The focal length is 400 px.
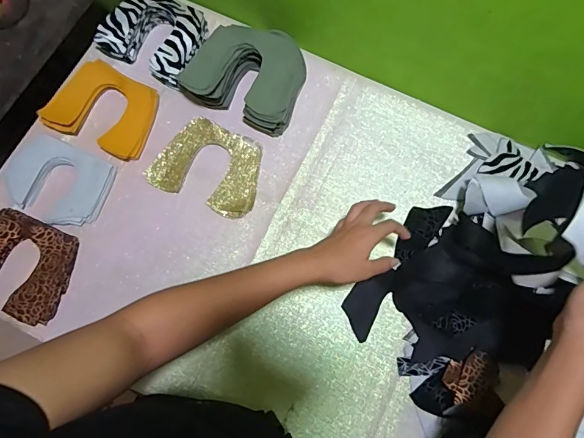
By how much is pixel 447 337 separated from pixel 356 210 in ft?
0.74

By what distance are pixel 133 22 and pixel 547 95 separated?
63.5 centimetres

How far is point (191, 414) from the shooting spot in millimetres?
448

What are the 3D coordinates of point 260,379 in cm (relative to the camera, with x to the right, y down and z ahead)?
(-4.5, 22.8, 57.3)

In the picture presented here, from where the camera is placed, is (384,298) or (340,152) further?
(340,152)

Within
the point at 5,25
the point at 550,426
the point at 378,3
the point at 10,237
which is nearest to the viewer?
the point at 550,426

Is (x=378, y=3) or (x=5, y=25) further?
(x=5, y=25)

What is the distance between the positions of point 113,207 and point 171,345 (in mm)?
325

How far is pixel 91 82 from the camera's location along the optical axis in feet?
2.15

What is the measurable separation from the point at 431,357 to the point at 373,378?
86 mm

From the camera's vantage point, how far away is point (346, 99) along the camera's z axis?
676mm

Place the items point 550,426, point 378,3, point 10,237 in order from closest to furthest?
point 550,426, point 378,3, point 10,237

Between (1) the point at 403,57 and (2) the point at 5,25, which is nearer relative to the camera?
(1) the point at 403,57

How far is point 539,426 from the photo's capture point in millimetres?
345

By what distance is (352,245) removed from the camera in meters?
0.47

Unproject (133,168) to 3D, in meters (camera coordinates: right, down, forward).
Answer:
(-0.256, -0.082, 0.646)

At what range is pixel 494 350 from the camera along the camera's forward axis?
0.53 meters

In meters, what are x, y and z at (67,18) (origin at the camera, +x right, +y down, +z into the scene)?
(-0.413, -0.368, 0.736)

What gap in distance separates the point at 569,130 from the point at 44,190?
79.5 cm

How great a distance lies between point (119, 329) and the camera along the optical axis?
349 millimetres

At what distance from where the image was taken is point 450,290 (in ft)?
1.84

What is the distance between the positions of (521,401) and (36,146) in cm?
71.7

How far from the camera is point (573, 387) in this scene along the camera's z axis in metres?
0.34
